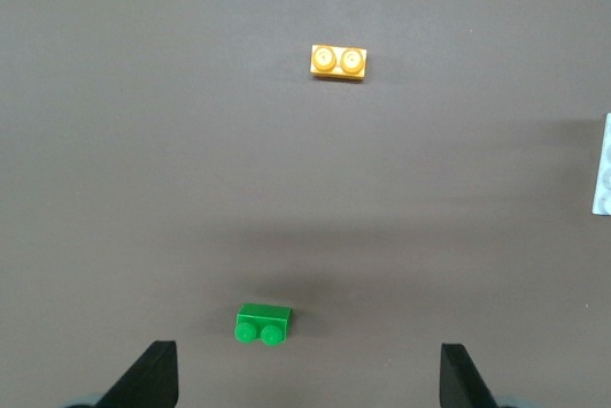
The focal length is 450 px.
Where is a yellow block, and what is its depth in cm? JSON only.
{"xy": [343, 63], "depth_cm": 49.6}
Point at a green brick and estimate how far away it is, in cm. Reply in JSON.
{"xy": [262, 322], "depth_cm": 54.5}
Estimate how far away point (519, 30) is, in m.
0.535
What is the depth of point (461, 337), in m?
0.589
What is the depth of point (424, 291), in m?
0.580
